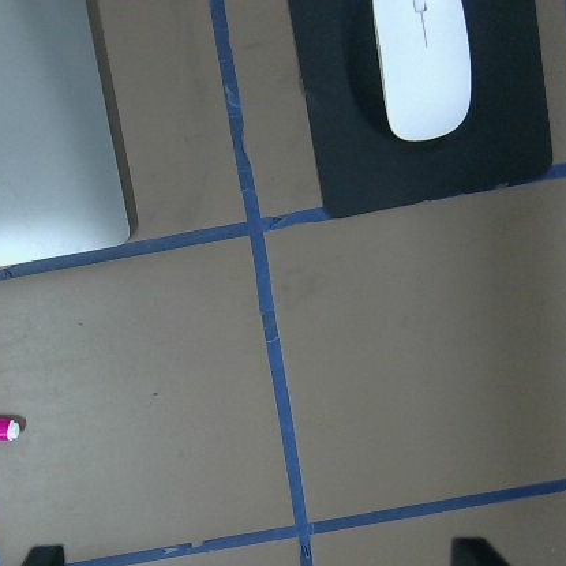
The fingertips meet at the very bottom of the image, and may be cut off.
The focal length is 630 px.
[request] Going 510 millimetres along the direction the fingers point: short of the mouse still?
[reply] No
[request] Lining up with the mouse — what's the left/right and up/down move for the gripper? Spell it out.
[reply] Right by one hundred twenty-seven millimetres, up by two hundred fourteen millimetres
